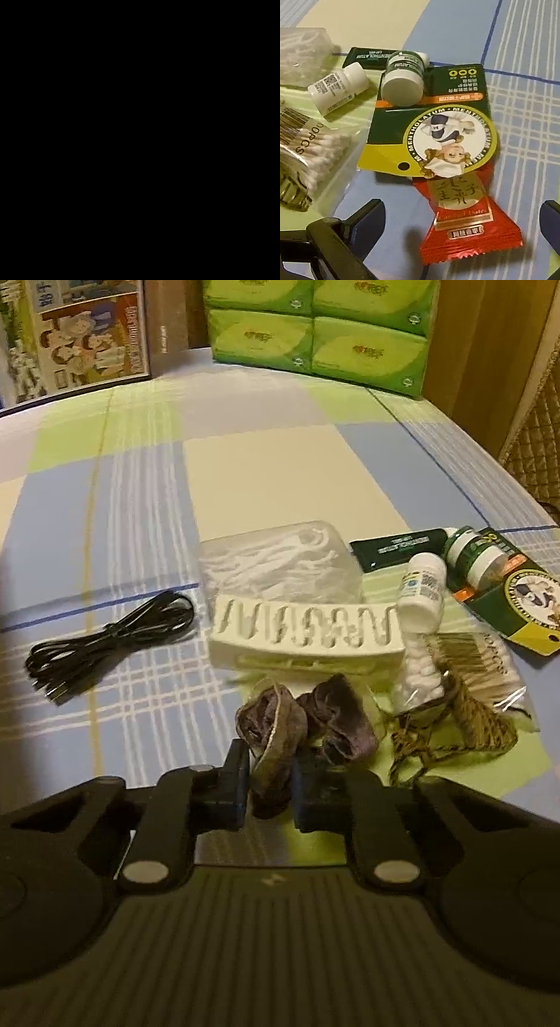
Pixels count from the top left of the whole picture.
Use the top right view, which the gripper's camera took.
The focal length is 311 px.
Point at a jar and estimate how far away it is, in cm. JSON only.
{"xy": [403, 80], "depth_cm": 22.3}
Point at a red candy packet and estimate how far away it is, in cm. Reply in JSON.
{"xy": [467, 217], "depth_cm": 16.0}
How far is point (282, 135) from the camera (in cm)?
19.7
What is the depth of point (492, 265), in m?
0.18
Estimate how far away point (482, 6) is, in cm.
31.6
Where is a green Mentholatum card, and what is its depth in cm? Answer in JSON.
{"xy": [438, 126], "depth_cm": 23.0}
